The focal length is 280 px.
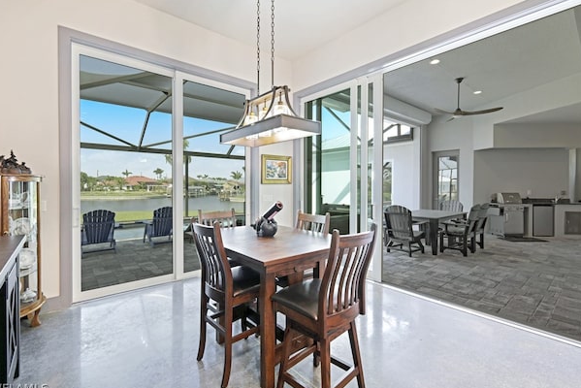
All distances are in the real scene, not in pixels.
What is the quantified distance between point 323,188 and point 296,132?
229 centimetres

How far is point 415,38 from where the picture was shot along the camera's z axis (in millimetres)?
3127

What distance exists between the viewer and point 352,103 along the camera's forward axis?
3947mm

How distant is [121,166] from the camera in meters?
3.36

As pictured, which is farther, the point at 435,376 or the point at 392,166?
the point at 392,166

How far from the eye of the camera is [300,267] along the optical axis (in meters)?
1.89

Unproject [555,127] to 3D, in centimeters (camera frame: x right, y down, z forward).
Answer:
(696, -175, 738)

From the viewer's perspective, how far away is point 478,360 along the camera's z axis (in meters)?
2.05

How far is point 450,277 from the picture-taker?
3970 millimetres

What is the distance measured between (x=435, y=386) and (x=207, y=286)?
5.37ft

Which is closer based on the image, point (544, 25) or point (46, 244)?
point (46, 244)

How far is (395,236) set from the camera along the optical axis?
534 cm

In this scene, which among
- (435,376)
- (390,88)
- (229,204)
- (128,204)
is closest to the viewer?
(435,376)

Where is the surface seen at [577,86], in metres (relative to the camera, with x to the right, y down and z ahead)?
(5.90, -2.20, 5.76)

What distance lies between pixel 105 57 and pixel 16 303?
2.63 meters

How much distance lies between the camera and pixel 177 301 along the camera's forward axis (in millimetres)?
3097

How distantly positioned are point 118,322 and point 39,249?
984mm

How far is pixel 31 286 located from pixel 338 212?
11.8ft

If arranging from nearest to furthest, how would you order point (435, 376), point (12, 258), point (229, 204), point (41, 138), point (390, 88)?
point (12, 258)
point (435, 376)
point (41, 138)
point (229, 204)
point (390, 88)

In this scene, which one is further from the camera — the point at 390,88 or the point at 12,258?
the point at 390,88

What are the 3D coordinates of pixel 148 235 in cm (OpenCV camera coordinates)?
(-187, 54, 372)

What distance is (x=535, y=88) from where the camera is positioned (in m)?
6.32

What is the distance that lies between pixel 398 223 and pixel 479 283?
1681mm
